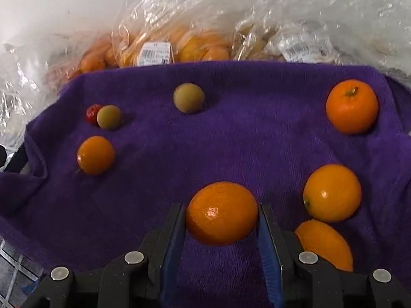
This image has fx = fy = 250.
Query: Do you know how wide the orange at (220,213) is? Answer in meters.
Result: 0.032 meters
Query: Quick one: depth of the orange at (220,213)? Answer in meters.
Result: 0.103 meters
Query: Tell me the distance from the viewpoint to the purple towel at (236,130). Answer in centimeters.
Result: 20.2 centimeters
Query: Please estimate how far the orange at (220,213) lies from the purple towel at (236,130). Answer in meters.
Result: 0.107 meters
